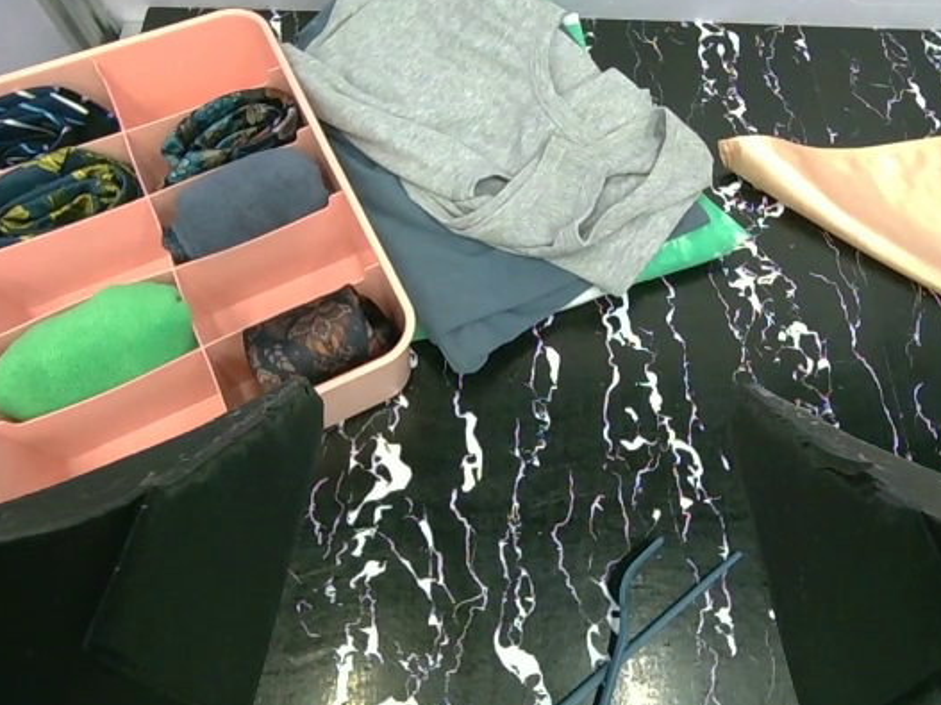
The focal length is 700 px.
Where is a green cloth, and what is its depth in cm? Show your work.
Location: (125, 331)
Endpoints: (67, 311), (106, 389)
Span in pixels = √((106 - 67)² + (389 - 311)²) = 87 px
Actual span ≈ 5.0 cm
Distance from the camera = focal length × actual span / span in pixels = 700 × 5.0 / 87 = 40.2 cm
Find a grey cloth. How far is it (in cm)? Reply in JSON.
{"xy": [538, 152], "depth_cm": 49.6}
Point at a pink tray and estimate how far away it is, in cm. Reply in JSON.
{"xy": [156, 75], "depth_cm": 50.1}
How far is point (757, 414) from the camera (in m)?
0.135
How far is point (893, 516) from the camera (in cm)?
8.6
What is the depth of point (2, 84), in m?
0.463
